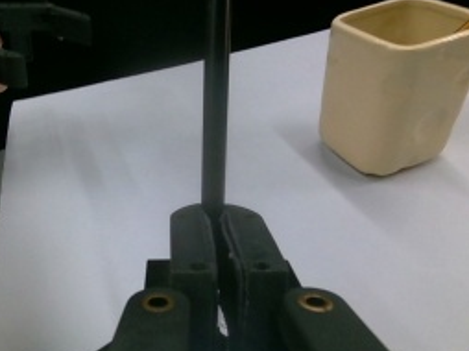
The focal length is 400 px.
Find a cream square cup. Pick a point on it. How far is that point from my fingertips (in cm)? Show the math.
Where the fingertips would meet: pixel (208, 236), depth ≈ 11.2 cm
Cream square cup: pixel (401, 61), depth ≈ 25.6 cm
Ahead = object depth - fingertip depth = 25.6 - 11.2 = 14.4 cm
Right of the fingertips ≈ 13.6 cm
Down from the fingertips ≈ -10.4 cm
Straight-line distance = sqrt(ahead^2 + right^2 + down^2) = sqrt(14.4^2 + 13.6^2 + (-10.4)^2) = 22.4 cm
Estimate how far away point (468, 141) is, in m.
0.345
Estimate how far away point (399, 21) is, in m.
0.320
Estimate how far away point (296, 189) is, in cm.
33.2
